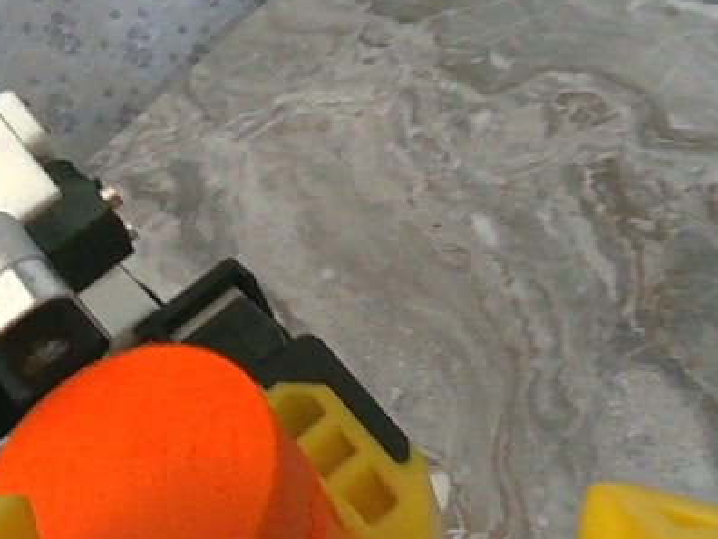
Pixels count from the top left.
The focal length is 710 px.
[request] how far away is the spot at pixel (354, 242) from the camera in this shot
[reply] 52.1 centimetres
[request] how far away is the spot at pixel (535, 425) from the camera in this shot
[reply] 39.1 centimetres
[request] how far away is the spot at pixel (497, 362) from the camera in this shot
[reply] 42.2 centimetres
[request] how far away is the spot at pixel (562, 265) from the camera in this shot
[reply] 44.7 centimetres
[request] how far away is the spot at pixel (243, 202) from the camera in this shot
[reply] 59.3 centimetres
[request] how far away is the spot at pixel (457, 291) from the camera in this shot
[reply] 46.2 centimetres
